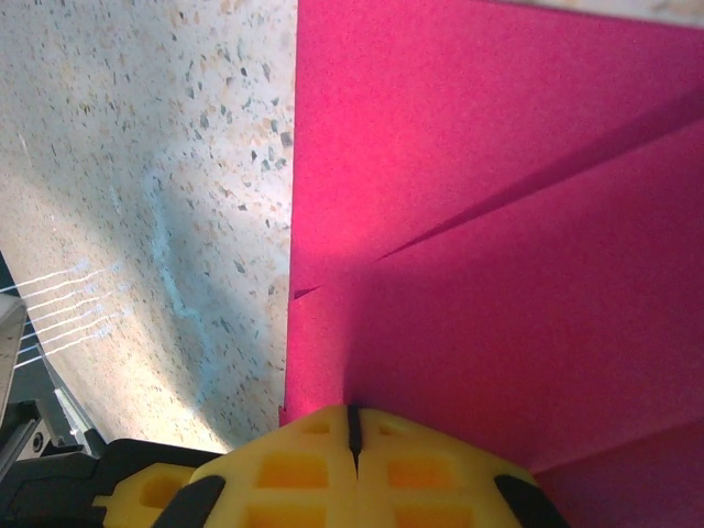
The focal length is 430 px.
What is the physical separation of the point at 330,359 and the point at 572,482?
0.160 feet

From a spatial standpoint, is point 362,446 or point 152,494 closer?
point 362,446

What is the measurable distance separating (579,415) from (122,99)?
135 millimetres

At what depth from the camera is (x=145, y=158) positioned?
4.94 inches

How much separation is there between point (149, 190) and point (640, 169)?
128mm

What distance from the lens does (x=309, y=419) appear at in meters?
0.081

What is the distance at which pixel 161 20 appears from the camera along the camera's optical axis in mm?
94

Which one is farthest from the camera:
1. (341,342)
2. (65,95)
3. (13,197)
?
(13,197)

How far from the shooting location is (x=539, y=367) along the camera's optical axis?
0.061 meters

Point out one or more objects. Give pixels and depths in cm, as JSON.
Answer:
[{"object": "flat folded layers", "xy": [495, 220], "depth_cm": 5.7}]

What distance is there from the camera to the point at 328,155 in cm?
7.2

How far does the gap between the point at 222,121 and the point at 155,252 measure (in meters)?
0.072

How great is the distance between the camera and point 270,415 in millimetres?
127

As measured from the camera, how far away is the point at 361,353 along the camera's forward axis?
0.084 m

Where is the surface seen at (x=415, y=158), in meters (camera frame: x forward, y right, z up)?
(0.061, 0.009, 0.016)

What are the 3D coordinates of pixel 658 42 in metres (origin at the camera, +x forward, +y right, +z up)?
(0.039, 0.028, 0.021)

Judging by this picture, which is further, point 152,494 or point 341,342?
point 152,494

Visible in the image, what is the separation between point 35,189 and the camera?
25.0cm
